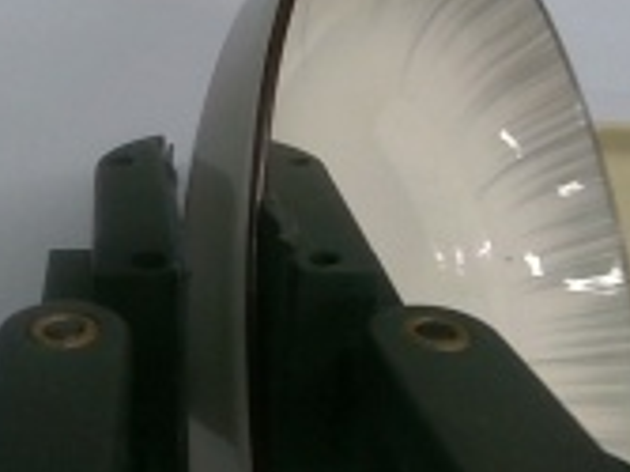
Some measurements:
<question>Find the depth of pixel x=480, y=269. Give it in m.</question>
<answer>0.216 metres</answer>
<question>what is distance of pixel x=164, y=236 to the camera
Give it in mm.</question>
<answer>91 millimetres</answer>
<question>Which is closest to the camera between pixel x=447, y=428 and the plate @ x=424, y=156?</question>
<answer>Pixel x=447, y=428</answer>
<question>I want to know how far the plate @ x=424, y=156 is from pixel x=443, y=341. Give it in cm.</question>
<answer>13.2 centimetres</answer>
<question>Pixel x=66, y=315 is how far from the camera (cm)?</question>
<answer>7.8 centimetres</answer>
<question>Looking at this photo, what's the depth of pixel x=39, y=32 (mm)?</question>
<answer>194 millimetres</answer>
